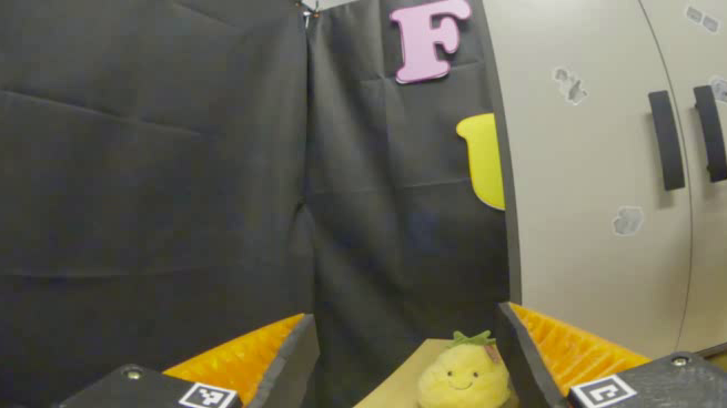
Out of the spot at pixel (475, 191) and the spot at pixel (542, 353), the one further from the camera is the spot at pixel (475, 191).
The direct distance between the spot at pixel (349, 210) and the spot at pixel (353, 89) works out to 48 cm.
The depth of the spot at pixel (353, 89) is 119 cm.
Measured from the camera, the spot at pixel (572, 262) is 43 cm away.
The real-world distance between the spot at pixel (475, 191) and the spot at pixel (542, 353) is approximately 98 cm.
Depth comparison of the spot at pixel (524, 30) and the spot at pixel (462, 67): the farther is the spot at pixel (462, 67).
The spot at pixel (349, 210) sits 119 cm from the camera.
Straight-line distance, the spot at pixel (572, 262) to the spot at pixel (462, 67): 85 cm.
